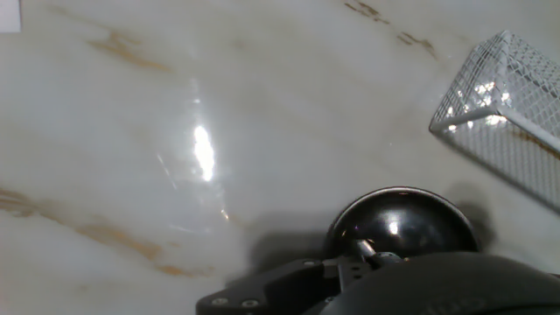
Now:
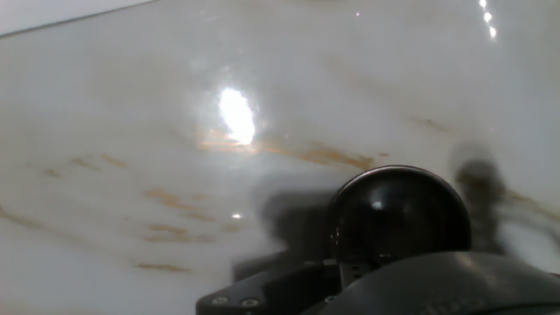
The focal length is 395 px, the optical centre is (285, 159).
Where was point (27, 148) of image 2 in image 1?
out of view
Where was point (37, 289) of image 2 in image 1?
out of view
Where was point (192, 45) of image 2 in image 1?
out of view
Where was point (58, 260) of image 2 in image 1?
out of view
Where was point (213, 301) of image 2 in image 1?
on the gripper
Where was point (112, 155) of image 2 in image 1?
out of view
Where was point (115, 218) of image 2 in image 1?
out of view
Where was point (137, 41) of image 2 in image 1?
out of view
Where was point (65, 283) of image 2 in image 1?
out of view
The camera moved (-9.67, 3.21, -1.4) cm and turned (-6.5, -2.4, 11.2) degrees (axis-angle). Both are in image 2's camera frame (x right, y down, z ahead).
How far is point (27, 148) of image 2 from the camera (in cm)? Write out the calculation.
Same point in image 1: out of view, so can't triangulate
Estimated depth ≈ 20.8 cm
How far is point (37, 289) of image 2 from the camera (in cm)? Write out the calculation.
Same point in image 1: out of view, so can't triangulate
Estimated depth ≈ 20.9 cm
